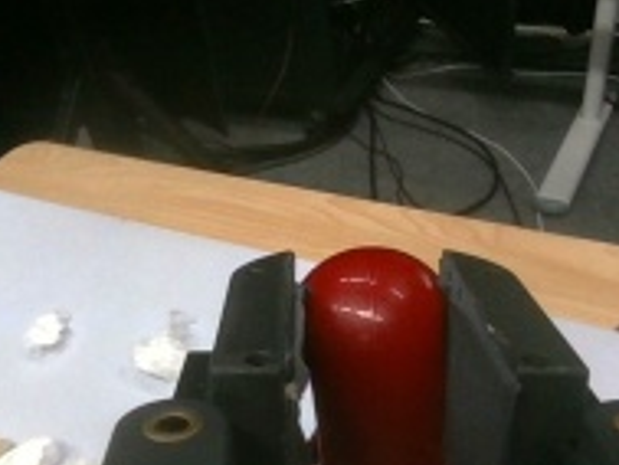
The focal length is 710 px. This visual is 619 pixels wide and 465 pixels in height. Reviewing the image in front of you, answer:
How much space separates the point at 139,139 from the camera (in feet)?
5.50

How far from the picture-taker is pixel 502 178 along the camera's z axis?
1622 mm

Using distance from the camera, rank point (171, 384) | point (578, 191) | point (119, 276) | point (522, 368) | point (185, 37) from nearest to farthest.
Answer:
1. point (522, 368)
2. point (171, 384)
3. point (119, 276)
4. point (578, 191)
5. point (185, 37)

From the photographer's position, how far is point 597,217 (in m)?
1.45

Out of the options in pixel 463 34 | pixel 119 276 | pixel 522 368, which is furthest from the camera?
pixel 463 34

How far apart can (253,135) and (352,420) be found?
1749mm

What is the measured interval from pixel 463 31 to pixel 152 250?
5.089 feet

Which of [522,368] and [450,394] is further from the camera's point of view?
[450,394]

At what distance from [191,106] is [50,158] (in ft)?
3.80

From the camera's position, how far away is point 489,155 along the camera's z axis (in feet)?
5.58

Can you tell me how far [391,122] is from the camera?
1878 millimetres

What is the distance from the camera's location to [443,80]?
2015 mm

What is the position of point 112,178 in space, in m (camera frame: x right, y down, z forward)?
(-0.163, -0.044, 0.590)

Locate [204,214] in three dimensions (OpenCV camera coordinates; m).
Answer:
(-0.079, -0.013, 0.535)

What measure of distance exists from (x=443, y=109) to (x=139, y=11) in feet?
2.62

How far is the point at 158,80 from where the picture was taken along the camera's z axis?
1.74m

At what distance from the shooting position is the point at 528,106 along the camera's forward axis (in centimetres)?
184.6

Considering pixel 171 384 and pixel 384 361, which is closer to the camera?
pixel 384 361

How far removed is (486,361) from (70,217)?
477mm

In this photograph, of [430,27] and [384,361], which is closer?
[384,361]

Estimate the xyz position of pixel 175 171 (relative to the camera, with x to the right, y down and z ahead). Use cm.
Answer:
(-11.1, -4.9, 58.9)

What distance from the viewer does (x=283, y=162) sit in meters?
1.78

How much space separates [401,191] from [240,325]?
1571mm
